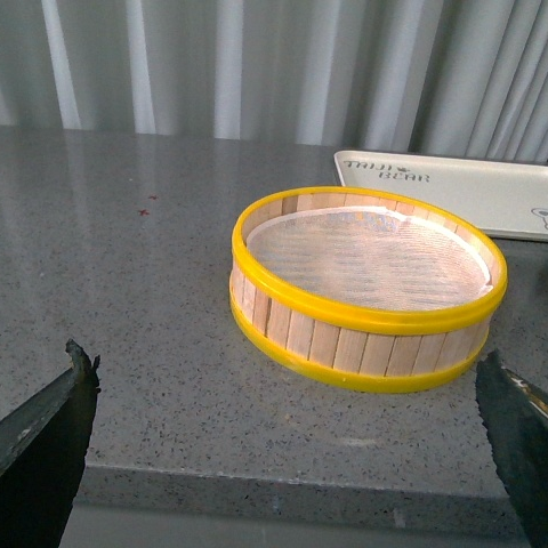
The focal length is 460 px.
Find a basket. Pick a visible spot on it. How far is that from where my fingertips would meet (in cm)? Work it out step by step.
Where the fingertips would meet: pixel (281, 377), depth ≈ 10.2 cm
Basket: pixel (364, 347), depth ≈ 29.7 cm
Forward = object depth - fingertip depth = 29.7 - 10.2 = 19.5 cm
Right of the fingertips ≈ 7.1 cm
Down from the fingertips ≈ 2.2 cm
Distance = √(forward² + right² + down²) = √(19.5² + 7.1² + 2.2²) = 20.9 cm
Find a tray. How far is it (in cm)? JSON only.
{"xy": [530, 202], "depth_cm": 64.5}
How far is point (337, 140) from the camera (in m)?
0.813
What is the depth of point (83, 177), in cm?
63.6
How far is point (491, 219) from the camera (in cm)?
59.0
